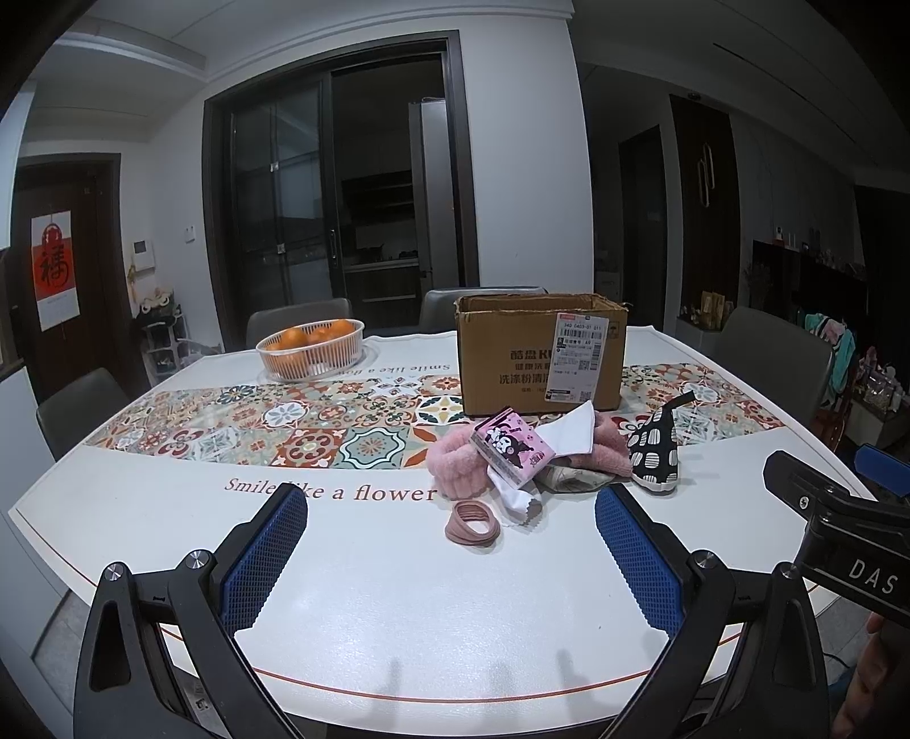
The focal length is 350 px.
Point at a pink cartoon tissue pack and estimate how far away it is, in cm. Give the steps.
Pixel: (504, 440)
Opposite edges: (486, 420), (536, 473)
Size in the image = √((536 - 486)² + (473 - 420)²) = 73 px
Real size ≈ 6.9 cm
Distance = focal length × real size / size in the image = 350 × 6.9 / 73 = 33.1 cm
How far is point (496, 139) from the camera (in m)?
1.335
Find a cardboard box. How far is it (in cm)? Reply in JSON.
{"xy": [513, 355], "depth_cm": 44.8}
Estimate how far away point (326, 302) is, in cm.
97.5
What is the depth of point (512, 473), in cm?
30.9
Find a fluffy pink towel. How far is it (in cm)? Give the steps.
Pixel: (456, 465)
Opposite edges: (431, 473), (480, 455)
Size in the image = √((480 - 431)² + (473 - 455)²) = 52 px
Real size ≈ 5.0 cm
Distance = focal length × real size / size in the image = 350 × 5.0 / 52 = 33.7 cm
